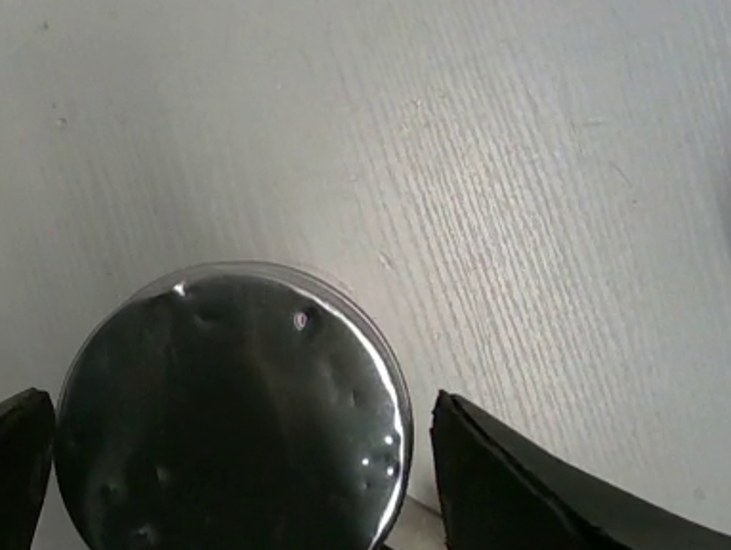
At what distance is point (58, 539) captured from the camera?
0.852 feet

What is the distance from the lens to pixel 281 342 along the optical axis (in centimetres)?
11.3

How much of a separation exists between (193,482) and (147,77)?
185mm

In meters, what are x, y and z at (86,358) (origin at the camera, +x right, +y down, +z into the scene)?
(-0.044, 0.013, 0.113)

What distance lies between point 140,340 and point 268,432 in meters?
0.024

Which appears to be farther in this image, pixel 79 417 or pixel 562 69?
pixel 562 69

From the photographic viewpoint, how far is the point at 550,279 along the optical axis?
0.266 metres

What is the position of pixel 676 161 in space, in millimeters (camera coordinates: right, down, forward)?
(103, -37, 267)

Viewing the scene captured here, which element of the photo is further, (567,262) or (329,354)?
(567,262)

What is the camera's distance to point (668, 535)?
8.3cm

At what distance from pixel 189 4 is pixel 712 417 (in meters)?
0.229

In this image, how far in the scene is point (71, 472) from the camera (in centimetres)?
11.2

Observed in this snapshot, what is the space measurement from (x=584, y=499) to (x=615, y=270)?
0.602 feet

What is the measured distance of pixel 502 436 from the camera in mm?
121

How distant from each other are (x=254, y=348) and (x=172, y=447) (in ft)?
0.066

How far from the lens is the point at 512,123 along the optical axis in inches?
10.40

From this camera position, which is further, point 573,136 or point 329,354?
point 573,136

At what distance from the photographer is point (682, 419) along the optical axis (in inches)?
10.56

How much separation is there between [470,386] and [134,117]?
0.151 m

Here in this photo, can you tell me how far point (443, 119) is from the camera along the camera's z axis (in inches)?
10.36

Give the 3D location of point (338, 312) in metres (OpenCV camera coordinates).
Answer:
(-0.004, 0.006, 0.115)
